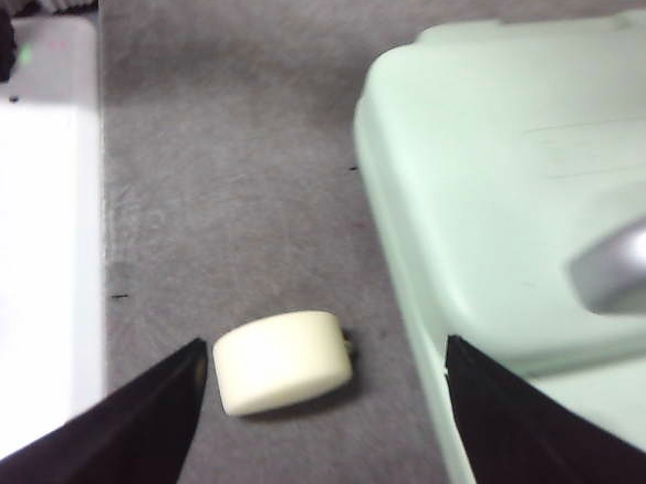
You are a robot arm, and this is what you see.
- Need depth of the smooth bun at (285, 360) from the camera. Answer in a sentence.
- The smooth bun at (285, 360) is at a depth of 22 cm.
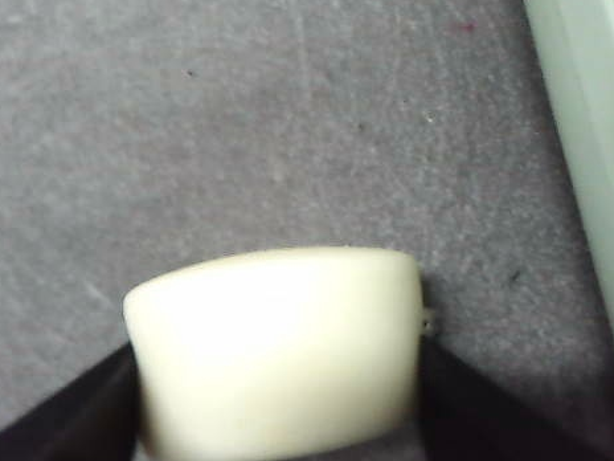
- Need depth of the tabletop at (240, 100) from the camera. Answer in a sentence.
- The tabletop at (240, 100) is at a depth of 15 cm.
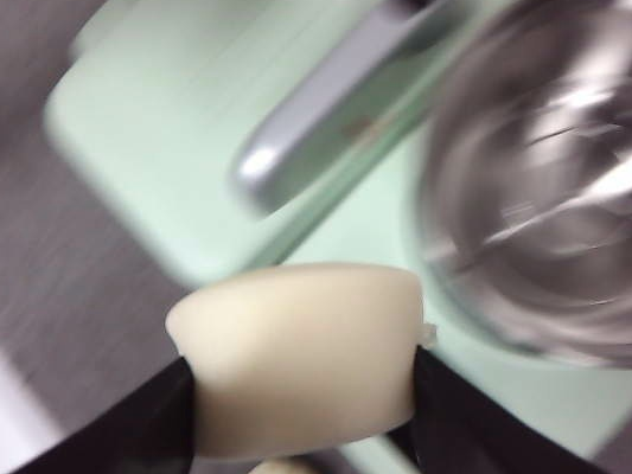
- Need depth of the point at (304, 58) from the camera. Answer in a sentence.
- The point at (304, 58) is at a depth of 28 cm.
